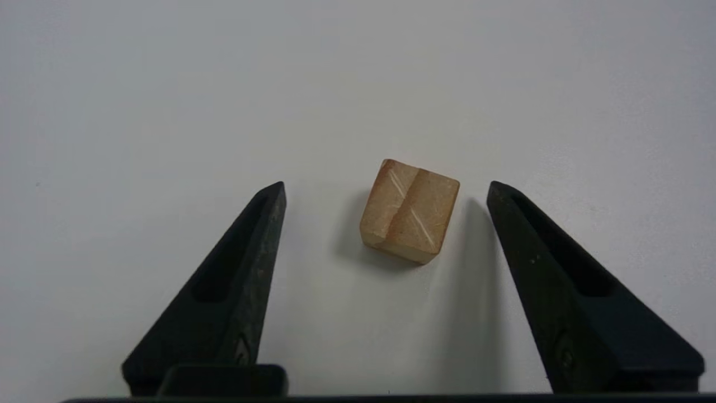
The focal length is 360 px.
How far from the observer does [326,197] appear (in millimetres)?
144

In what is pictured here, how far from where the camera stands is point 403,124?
15.1cm

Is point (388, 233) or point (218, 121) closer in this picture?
point (388, 233)

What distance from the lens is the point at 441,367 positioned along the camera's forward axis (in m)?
0.123

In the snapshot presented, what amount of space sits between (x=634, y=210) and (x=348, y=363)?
11.9cm

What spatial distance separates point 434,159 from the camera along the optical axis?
14.5cm

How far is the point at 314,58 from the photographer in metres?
0.164

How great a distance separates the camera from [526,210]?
10.6 cm

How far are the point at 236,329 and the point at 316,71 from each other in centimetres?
12.3

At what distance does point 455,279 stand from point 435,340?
0.074 feet

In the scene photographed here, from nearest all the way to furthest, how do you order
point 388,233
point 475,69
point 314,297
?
point 388,233 < point 314,297 < point 475,69

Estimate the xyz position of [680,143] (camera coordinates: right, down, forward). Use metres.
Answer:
(0.126, -0.023, 0.139)

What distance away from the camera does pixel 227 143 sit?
0.507 feet

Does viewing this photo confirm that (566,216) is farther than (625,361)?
Yes

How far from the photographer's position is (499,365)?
121 millimetres

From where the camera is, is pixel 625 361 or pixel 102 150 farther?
pixel 102 150

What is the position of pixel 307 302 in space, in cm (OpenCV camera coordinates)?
(-1.8, 3.6, 13.3)

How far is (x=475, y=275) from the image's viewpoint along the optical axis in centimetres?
13.1

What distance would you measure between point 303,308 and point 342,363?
0.078ft

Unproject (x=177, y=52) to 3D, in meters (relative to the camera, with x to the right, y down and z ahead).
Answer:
(-0.086, -0.072, 0.171)

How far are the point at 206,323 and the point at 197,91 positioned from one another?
127 mm

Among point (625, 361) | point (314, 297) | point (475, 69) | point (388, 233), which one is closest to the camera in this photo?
point (625, 361)

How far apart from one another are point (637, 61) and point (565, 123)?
0.045 m
